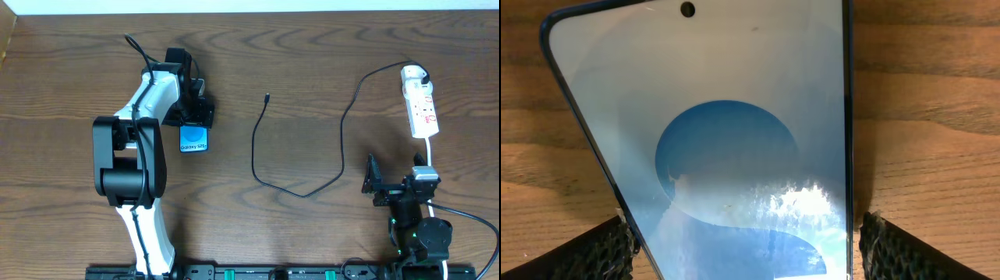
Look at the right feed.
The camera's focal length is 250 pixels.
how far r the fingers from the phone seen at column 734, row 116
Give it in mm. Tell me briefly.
Measured from the fingertips, the phone seen at column 734, row 116 is 45 millimetres away.
